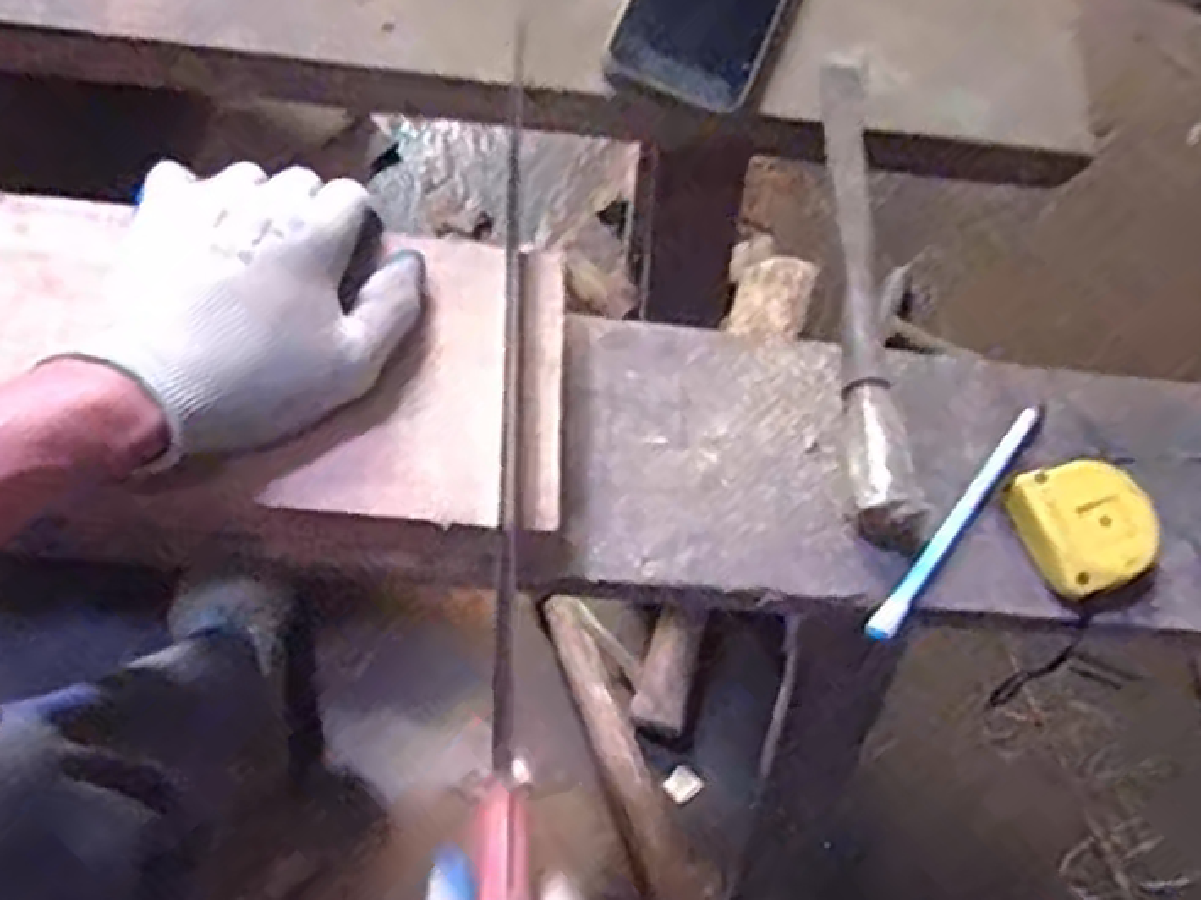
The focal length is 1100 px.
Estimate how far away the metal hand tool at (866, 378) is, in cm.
51.9
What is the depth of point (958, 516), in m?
0.491
